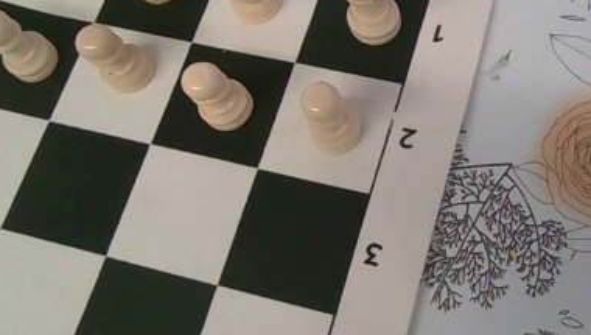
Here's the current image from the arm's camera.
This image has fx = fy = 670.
Could you work out the distance between pixel (274, 170) and pixel (44, 162), in cm? Answer: 7.6
What depth does the camera see pixel (453, 222) at, in cm? Answer: 19.6
i need the depth for pixel (470, 301)
Report lengths in cm. Answer: 18.8
What distance separates pixel (274, 170) from the camera, in cm? Answer: 21.4
I need to know if pixel (44, 162) is closer than 40 centimeters to the camera. Answer: Yes.
Determine whether pixel (145, 10) is positioned farther from the camera than pixel (282, 223). Answer: Yes.
Along the viewing direction, how far away is pixel (361, 173), in cm? Answer: 20.7
what is distance between pixel (453, 222) and pixel (282, 223)
Report lengths in cm. Answer: 5.2
